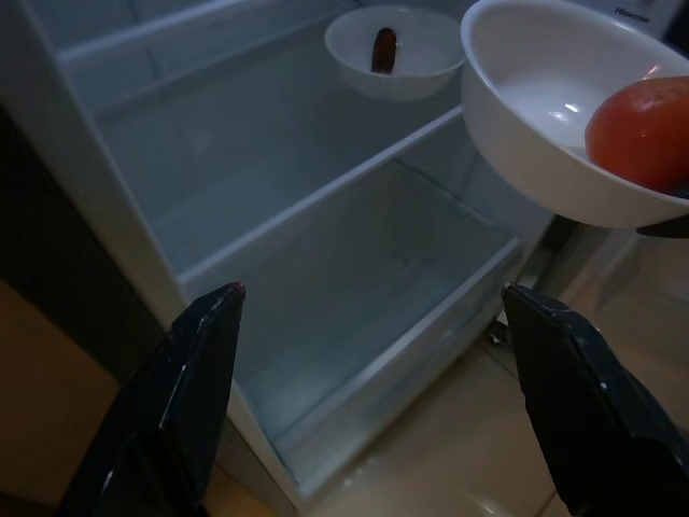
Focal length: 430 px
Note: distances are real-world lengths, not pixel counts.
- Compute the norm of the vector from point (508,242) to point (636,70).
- 42.2 centimetres
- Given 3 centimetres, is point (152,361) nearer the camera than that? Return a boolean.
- False
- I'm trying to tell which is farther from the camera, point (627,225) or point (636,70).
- Point (636,70)
